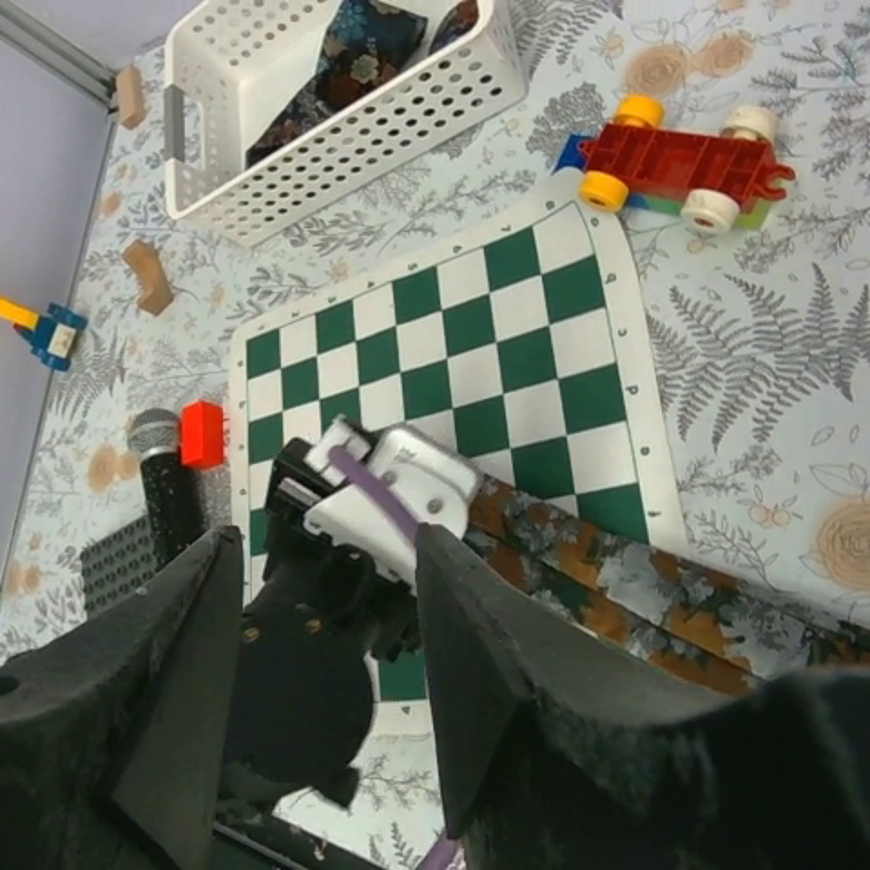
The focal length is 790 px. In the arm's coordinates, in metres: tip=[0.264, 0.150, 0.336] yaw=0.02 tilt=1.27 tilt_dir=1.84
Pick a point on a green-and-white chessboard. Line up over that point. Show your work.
Green-and-white chessboard: pixel (481, 343)
Spot straight below the gripper: (720, 631)
Gap right in the picture ~ -0.126 m
Gap up in the picture ~ 0.195 m
Picture right, in the arm's axes = (cos(yaw), sin(yaw)) = (cos(0.02), sin(0.02)) = (1.000, 0.020)
Picture up, in the arm's axes = (-sin(yaw), cos(yaw)) = (-0.020, 1.000)
Move = gap right * picture right + gap up * picture up = -0.126 * (1.000, 0.020) + 0.195 * (-0.020, 1.000) = (-0.130, 0.192) m
New position = tip + move = (0.264, 0.150) + (-0.130, 0.192) = (0.134, 0.342) m
Distance to move = sqrt((-0.130)**2 + 0.192**2) = 0.232 m
Lined up before moving (within 0.02 m)? 0.232 >= 0.02, so no
